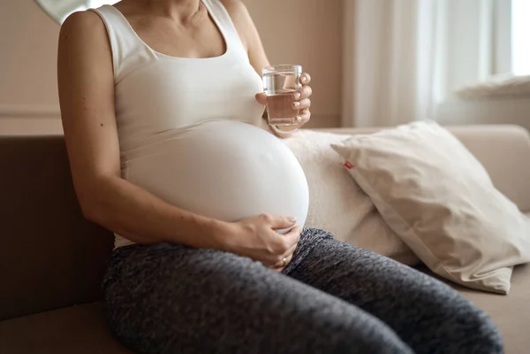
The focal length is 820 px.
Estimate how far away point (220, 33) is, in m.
1.538
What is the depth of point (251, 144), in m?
1.372
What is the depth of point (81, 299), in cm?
152.2
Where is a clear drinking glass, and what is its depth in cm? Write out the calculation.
Pixel: (281, 93)
Edges: (280, 125), (283, 64)
Span in pixels = sqrt((283 - 280)^2 + (125 - 64)^2) = 61 px
Actual span: about 10.5 cm
Distance from the camera = focal length * actual span / span in pixels = 820 * 10.5 / 61 = 141.1 cm
